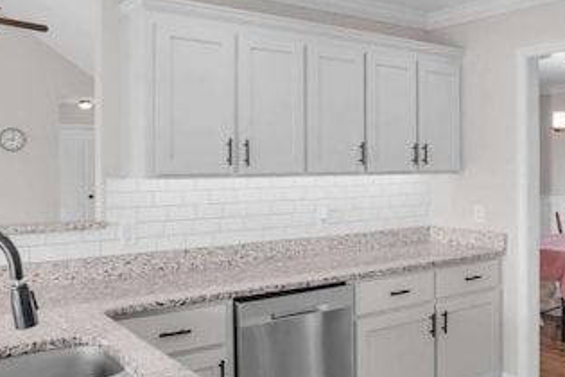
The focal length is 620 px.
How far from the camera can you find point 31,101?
8.27 metres

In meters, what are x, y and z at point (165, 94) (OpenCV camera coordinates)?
(-0.55, -0.46, 3.10)

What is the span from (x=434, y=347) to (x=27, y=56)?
21.8 feet

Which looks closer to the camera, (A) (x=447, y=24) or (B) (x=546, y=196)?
(A) (x=447, y=24)

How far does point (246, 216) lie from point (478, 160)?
1.60 m

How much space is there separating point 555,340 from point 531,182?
76.6 inches

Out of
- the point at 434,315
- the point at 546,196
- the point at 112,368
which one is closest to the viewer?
the point at 112,368

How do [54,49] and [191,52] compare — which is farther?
[54,49]

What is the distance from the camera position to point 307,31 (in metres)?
3.52

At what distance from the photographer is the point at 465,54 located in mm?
4123

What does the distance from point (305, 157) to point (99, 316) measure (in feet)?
5.00

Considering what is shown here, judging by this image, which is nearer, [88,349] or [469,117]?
[88,349]

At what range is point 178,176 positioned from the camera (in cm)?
314

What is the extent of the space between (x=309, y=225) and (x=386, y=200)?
0.64 meters

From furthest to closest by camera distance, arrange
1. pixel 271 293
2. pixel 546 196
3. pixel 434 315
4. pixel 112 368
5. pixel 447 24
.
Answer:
pixel 546 196 → pixel 447 24 → pixel 434 315 → pixel 271 293 → pixel 112 368

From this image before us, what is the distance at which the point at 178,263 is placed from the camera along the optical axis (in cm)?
345

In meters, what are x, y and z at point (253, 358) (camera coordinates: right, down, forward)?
(-0.12, 0.78, 2.95)

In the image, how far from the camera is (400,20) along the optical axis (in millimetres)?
4202

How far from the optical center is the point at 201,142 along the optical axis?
3197 mm

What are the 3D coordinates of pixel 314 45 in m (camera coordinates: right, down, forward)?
(0.19, -0.82, 3.55)

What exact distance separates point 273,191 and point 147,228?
78 centimetres

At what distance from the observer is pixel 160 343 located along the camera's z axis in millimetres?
2715

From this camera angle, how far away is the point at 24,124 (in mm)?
8266
